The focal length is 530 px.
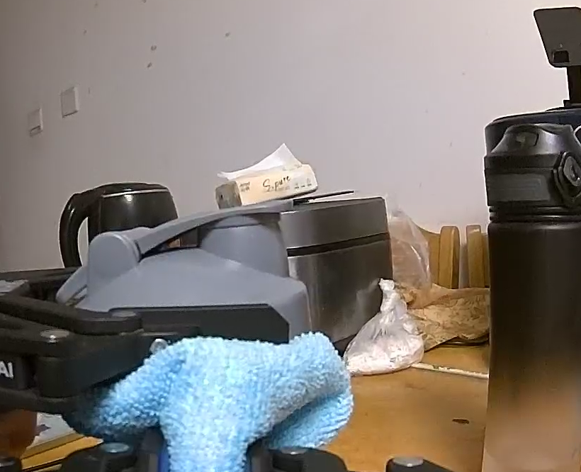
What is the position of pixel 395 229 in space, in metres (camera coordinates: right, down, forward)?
(0.171, -0.012, 0.847)

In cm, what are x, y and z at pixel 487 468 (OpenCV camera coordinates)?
(13.8, 14.9, 31.2)

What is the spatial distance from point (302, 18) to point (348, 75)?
18.1 centimetres

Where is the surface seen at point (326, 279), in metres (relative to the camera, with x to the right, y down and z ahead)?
(0.043, 0.052, 0.636)

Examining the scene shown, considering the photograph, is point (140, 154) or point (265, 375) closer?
point (265, 375)

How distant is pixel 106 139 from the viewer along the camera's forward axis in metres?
1.51

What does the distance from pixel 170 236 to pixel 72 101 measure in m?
1.62

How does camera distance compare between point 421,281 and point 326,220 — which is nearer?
point 326,220

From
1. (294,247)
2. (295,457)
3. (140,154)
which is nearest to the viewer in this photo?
(295,457)

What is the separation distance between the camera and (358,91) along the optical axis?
1.08 metres

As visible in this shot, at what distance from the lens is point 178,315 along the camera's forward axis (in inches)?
5.80

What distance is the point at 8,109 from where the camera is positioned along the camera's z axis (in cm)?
182.8

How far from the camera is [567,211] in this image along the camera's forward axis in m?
0.27

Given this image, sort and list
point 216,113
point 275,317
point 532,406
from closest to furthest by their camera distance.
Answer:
point 275,317 < point 532,406 < point 216,113

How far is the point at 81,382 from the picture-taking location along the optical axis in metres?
0.11

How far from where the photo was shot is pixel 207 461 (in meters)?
0.10

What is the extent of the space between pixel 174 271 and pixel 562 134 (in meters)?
0.23

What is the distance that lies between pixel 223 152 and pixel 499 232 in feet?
3.43

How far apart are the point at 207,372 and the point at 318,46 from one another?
43.56 inches

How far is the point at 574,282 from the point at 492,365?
0.08m

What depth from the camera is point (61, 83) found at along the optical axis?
1617 millimetres

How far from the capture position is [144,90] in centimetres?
140.8

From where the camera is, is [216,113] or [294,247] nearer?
[294,247]
